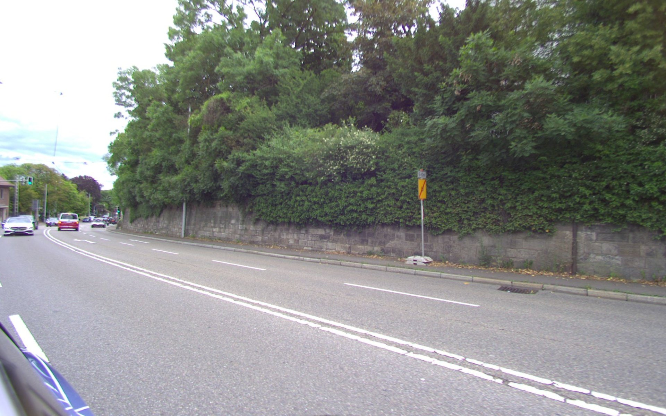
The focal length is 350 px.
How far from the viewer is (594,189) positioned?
854cm

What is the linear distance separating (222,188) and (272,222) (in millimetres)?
4895

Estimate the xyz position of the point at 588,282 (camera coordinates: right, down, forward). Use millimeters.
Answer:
(6206, 1738, 8243)

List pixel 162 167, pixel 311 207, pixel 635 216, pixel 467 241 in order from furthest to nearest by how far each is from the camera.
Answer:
pixel 162 167 > pixel 311 207 > pixel 467 241 > pixel 635 216

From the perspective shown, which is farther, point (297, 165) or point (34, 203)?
point (34, 203)

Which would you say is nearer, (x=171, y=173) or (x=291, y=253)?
(x=291, y=253)

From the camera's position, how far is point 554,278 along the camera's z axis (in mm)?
8858

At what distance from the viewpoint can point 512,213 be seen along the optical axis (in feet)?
32.3

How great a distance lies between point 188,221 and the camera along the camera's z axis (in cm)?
2505

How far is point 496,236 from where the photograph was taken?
10.1 metres

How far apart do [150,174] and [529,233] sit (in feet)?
89.7

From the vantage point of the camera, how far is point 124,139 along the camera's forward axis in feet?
123

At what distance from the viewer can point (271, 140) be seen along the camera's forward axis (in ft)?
55.2

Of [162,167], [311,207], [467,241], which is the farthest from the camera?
[162,167]

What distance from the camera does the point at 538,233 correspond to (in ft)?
31.3

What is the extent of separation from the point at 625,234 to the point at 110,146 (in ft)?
138

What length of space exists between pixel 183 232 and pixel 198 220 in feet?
6.57

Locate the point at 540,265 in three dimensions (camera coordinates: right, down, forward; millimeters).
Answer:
(5761, 1547, 9363)

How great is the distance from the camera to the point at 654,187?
25.3 feet

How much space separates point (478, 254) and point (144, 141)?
88.4ft

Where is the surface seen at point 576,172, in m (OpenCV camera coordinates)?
(6.21, -0.83, 8.65)

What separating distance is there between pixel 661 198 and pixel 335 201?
9.50m

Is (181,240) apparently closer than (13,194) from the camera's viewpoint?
Yes
